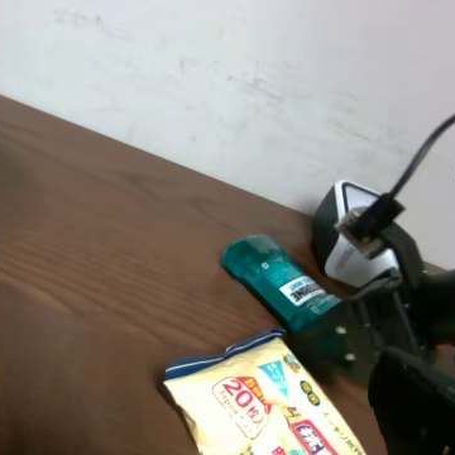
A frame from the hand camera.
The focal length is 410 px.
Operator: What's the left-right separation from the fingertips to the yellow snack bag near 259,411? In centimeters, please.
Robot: right: 5.8 centimeters
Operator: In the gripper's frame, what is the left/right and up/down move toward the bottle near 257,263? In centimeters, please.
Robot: right: 9.1 centimeters, down: 14.5 centimeters
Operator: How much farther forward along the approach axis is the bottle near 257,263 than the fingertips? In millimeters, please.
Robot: ~290 millimeters
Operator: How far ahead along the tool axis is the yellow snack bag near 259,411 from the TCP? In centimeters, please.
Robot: ~10.9 centimeters
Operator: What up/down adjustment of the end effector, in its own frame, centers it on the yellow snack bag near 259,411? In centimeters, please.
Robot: down: 14.4 centimeters
